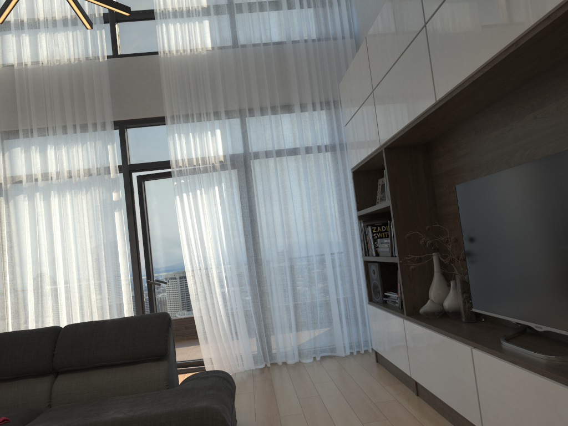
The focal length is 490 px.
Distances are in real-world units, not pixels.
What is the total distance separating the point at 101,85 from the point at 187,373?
113 inches

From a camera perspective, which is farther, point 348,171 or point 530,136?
point 348,171

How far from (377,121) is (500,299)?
1510 millimetres

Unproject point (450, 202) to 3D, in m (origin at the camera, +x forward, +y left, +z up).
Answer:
(3.14, -1.06, 0.07)

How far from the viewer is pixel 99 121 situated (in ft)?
14.9

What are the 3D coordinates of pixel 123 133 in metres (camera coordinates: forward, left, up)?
(4.80, 1.57, 0.78)

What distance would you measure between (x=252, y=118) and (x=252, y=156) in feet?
1.32

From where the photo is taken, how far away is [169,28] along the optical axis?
4.78m

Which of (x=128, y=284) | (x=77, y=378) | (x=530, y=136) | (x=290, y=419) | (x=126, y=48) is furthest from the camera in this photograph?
(x=126, y=48)

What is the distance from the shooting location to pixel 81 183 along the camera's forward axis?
4.50 metres

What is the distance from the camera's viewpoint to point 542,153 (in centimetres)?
215

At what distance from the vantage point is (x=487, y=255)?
96.7 inches

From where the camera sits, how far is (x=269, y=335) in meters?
4.65

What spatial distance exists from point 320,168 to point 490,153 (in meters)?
2.34

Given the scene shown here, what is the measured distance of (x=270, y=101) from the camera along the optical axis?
190 inches

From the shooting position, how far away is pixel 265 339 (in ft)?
15.2

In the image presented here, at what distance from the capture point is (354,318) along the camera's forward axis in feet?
15.5

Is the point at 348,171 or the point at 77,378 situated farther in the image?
the point at 348,171

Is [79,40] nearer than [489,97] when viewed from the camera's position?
No

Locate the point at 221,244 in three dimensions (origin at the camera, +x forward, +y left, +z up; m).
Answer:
(4.49, 0.57, -0.29)

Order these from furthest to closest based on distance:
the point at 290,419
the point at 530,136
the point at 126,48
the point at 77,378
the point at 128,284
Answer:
the point at 126,48
the point at 128,284
the point at 290,419
the point at 77,378
the point at 530,136

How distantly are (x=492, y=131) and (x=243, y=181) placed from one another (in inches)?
100

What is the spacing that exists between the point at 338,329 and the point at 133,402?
2.50 metres
